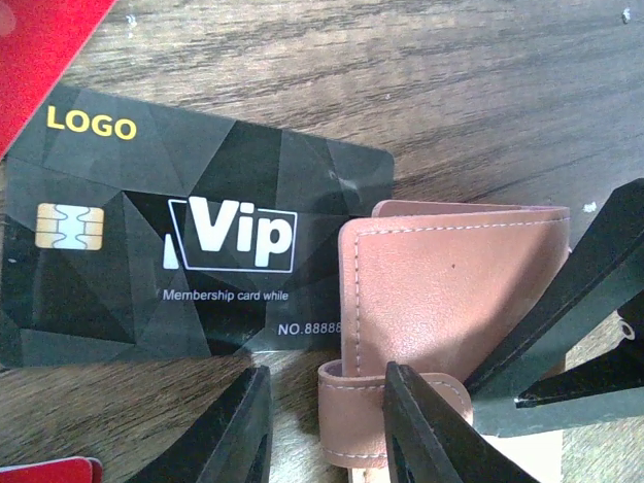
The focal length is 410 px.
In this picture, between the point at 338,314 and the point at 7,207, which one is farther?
the point at 338,314

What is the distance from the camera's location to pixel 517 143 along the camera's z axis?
135 mm

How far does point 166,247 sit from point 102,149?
2.3 cm

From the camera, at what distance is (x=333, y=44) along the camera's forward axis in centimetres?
10.2

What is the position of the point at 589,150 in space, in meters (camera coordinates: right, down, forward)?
(0.104, -0.035, 0.154)

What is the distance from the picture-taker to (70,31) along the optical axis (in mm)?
76

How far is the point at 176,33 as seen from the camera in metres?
0.085

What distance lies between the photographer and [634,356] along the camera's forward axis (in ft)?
0.393

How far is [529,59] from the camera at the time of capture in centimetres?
13.4

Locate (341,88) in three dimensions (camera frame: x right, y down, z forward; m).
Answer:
(0.005, -0.039, 0.103)

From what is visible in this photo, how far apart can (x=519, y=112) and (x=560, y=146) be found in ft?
0.081

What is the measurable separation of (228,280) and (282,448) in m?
0.047

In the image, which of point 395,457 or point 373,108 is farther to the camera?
point 373,108

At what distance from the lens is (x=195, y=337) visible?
91 millimetres

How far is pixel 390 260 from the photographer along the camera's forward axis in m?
0.095

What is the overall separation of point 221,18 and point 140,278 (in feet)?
0.195

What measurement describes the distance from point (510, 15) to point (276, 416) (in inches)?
5.55

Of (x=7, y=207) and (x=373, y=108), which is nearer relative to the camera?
(x=7, y=207)

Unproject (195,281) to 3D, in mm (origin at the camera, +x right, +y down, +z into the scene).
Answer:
(-28, 9, 90)

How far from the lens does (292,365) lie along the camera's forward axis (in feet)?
0.337

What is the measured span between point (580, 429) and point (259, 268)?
0.159 meters
